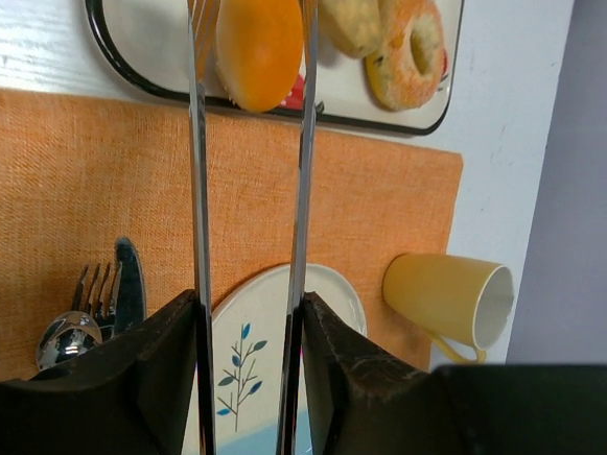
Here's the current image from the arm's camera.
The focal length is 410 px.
### How wide is the cup at pixel (x=459, y=297) from the gripper's point of view?
11.8 centimeters.

### Measure the straight-line distance from the cup at pixel (x=459, y=297) to the plate at pixel (x=248, y=320).
18.7 centimeters.

### Please tell me the depth of the cup at pixel (x=459, y=297) as seen from the camera.
35.6 centimeters.

